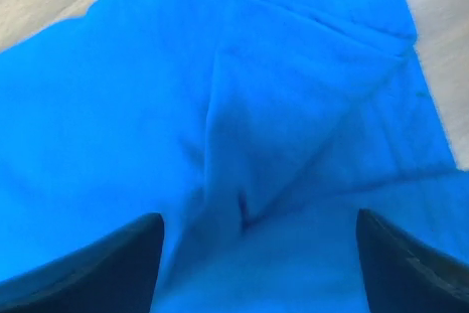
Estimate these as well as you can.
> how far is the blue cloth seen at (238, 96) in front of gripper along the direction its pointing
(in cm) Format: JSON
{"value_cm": 4.3}
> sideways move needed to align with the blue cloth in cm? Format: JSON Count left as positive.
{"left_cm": 0.8}
